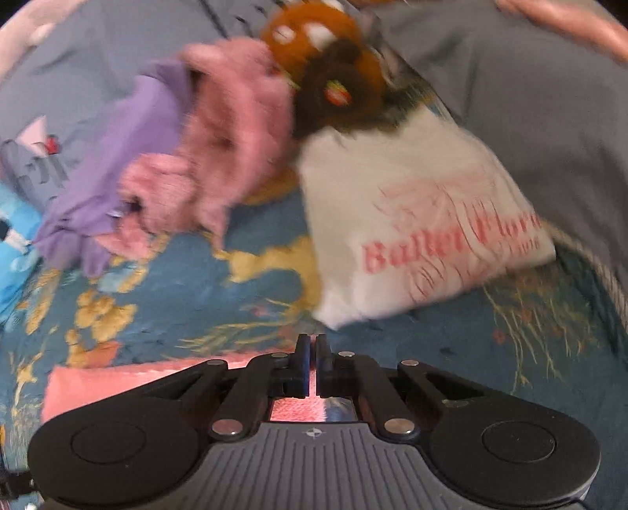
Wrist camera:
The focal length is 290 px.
(1) What is the depth value of the point at (479, 301), in centimeters?
Solution: The camera is separated from the point at (479, 301) by 19.0 cm.
(2) What depth does the camera see the point at (542, 188) at, in centimeters?
Solution: In this image, the depth of the point at (542, 188) is roughly 21.2 cm.
(3) From the camera's point of view, is the point at (177, 345) or the point at (435, 213) farther away?
Solution: As for the point at (435, 213) and the point at (177, 345), the farther away is the point at (177, 345).
(4) whether the point at (410, 186) is farther from the viewer than the point at (463, 222)
Solution: Yes
(5) What distance is the point at (475, 284) from the camera at, in centimeters?
Solution: From the viewpoint of this photo, the point at (475, 284) is 18.3 cm away.
(6) In the actual world, the point at (475, 284) is how far from the point at (177, 345), in centimeters?
Solution: A string stretched from the point at (475, 284) to the point at (177, 345) would measure 25.3 cm.
